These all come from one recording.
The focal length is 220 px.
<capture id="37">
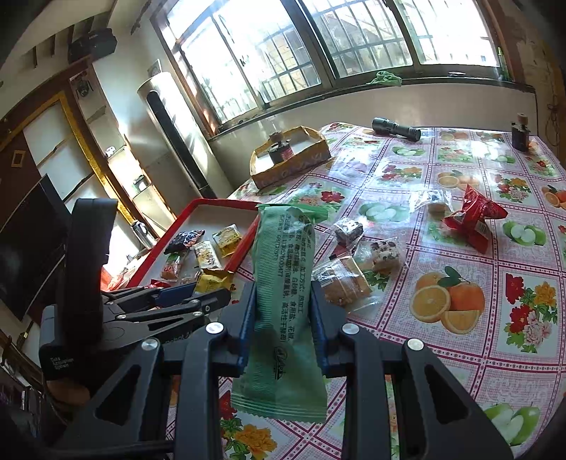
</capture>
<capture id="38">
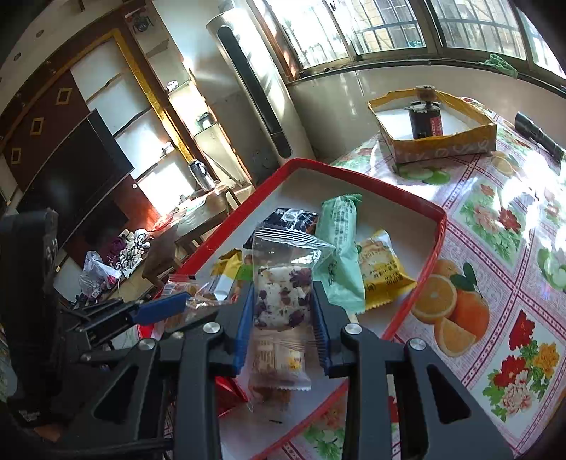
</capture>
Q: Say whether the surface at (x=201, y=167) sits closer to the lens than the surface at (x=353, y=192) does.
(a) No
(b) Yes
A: a
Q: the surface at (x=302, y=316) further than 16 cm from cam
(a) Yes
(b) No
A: b
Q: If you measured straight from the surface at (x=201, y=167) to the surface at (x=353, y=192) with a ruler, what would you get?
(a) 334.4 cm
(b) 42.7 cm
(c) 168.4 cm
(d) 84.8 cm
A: c
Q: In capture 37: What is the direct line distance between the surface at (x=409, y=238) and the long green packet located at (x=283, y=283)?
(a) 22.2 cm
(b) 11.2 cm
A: a
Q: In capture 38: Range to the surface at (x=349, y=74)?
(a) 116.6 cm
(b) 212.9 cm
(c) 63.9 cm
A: a
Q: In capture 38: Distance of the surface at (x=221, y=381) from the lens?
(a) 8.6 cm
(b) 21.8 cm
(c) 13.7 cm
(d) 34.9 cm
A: c
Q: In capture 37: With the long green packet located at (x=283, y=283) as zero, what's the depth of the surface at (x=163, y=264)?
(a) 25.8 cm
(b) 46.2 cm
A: a
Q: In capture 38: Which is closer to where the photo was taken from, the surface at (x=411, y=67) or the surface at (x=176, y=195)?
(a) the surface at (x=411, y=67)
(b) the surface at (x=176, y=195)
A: a
